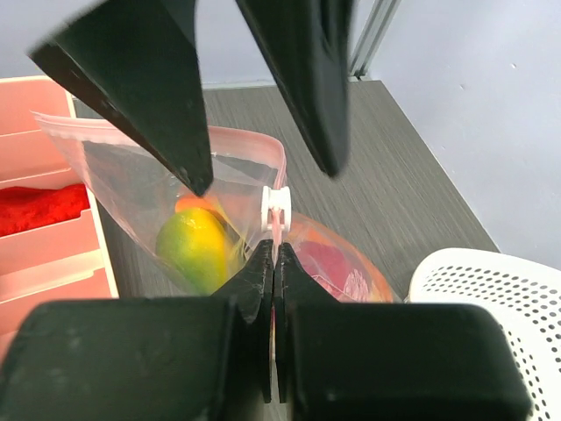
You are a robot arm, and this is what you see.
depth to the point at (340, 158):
112 mm
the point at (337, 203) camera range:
468 mm
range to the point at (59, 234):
316 mm
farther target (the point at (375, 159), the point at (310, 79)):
the point at (375, 159)
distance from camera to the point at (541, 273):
370 mm
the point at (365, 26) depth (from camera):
608 mm
